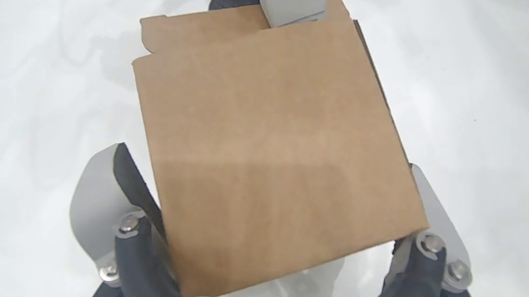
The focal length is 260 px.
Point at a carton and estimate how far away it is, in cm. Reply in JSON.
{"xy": [270, 143], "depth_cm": 8.4}
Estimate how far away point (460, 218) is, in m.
0.161
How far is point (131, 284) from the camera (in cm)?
6.8
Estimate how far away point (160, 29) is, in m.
0.090
